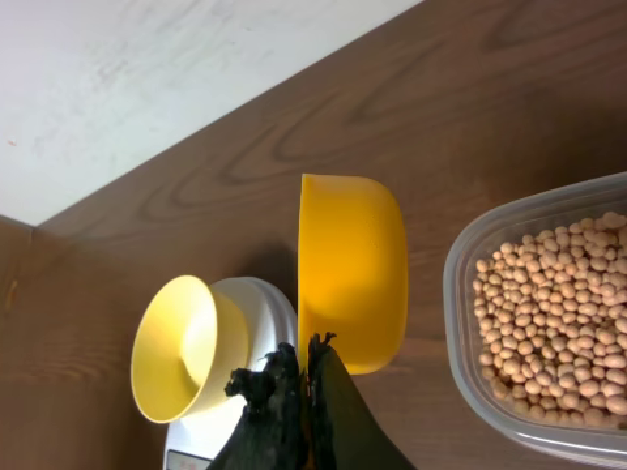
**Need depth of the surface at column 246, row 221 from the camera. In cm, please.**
~47.5 cm

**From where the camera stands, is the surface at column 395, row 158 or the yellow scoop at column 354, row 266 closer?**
the yellow scoop at column 354, row 266

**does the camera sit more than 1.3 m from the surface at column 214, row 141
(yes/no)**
no

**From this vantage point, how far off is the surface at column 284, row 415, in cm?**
~7.0 cm

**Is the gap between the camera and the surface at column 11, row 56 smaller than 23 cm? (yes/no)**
no

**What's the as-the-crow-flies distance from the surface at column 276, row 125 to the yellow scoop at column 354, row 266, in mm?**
~417 mm

